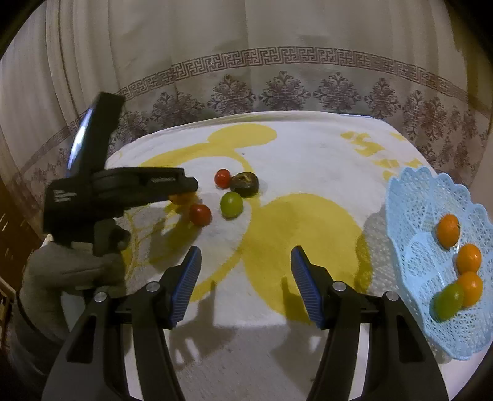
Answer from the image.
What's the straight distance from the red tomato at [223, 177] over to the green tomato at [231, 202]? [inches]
2 inches
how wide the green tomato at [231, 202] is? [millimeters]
27 millimeters
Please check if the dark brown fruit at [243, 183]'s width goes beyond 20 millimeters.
yes
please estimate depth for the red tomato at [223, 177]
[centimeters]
26 centimeters
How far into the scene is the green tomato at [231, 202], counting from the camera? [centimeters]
22 centimeters
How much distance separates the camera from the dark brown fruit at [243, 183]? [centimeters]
25 centimeters
